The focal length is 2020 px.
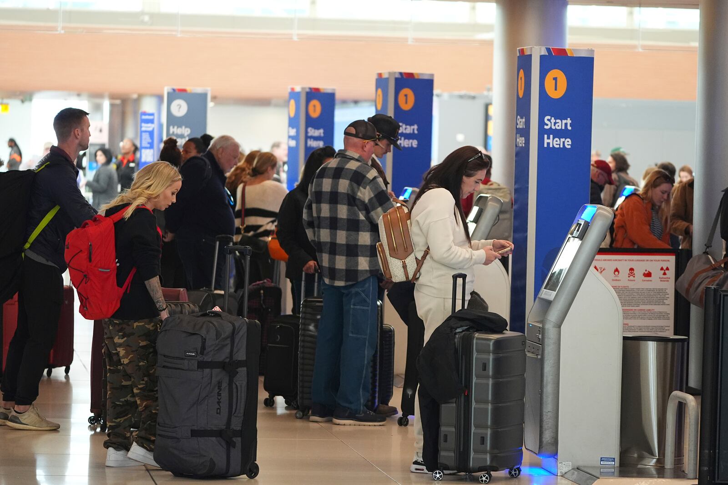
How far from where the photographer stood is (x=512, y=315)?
10695 millimetres

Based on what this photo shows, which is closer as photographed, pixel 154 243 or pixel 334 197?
pixel 154 243

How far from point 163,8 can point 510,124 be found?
42.3ft

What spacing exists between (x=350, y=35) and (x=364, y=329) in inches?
904

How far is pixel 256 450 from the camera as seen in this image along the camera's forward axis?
934cm

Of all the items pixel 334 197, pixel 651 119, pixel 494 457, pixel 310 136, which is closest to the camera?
pixel 494 457

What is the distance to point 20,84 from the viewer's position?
113 feet

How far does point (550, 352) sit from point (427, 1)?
921 inches

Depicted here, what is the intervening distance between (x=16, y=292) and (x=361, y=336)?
1829 mm

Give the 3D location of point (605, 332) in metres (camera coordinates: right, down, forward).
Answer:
(1.09, 0.40, 9.09)

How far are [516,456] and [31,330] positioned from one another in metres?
2.72

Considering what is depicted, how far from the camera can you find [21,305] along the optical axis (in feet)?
33.4

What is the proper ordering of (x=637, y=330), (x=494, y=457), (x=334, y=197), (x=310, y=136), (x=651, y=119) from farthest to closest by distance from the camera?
(x=651, y=119), (x=310, y=136), (x=637, y=330), (x=334, y=197), (x=494, y=457)

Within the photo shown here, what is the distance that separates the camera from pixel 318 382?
11117 mm

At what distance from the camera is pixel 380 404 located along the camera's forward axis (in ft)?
38.7

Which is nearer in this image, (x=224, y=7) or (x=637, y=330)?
(x=637, y=330)

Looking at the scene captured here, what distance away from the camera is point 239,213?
52.7 ft

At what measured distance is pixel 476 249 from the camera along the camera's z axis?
930 cm

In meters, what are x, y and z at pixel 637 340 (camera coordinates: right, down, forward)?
(1.27, 0.46, 9.40)

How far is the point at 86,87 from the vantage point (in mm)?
34750

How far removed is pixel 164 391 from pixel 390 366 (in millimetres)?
3799

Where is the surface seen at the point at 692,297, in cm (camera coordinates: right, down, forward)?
(193, 32, 1185)
